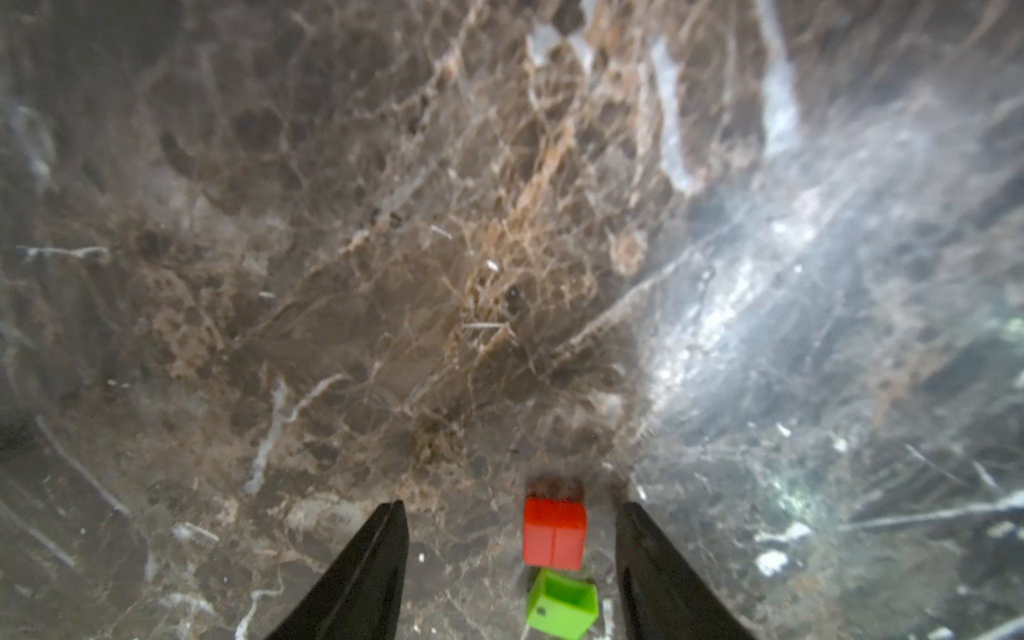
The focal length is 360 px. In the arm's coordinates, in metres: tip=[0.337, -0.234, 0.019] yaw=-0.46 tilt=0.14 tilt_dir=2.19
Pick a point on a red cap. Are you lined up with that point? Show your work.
Red cap: pixel (554, 532)
Going straight down, the gripper lands at: (511, 496)
Offset right in the image ≈ 0.012 m
Offset up in the image ≈ -0.002 m
Image right, in the arm's axes = (cos(yaw), sin(yaw)) = (cos(-0.46), sin(-0.46)) = (0.896, -0.444)
Image up, in the arm's axes = (-sin(yaw), cos(yaw)) = (0.444, 0.896)
Move = offset right × image right + offset up × image up = 0.012 × (0.896, -0.444) + (-0.002) × (0.444, 0.896) = (0.010, -0.007) m
New position = tip + move = (0.337, -0.234) + (0.010, -0.007) = (0.347, -0.241) m
Distance to move = √(0.010² + (-0.007)²) = 0.012 m
Lined up (within 0.02 m)? 0.012 < 0.02, so yes
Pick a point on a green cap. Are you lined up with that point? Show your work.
Green cap: pixel (562, 604)
Going straight down, the gripper lands at: (511, 496)
Offset right in the image ≈ 0.016 m
Offset up in the image ≈ -0.031 m
Image right, in the arm's axes = (cos(yaw), sin(yaw)) = (cos(-0.46), sin(-0.46)) = (0.896, -0.444)
Image up, in the arm's axes = (-sin(yaw), cos(yaw)) = (0.444, 0.896)
Move = offset right × image right + offset up × image up = 0.016 × (0.896, -0.444) + (-0.031) × (0.444, 0.896) = (0.001, -0.035) m
New position = tip + move = (0.337, -0.234) + (0.001, -0.035) = (0.338, -0.269) m
Distance to move = √(0.001² + (-0.035)²) = 0.035 m
Lined up (within 0.02 m)? 0.035 ≥ 0.02, so no
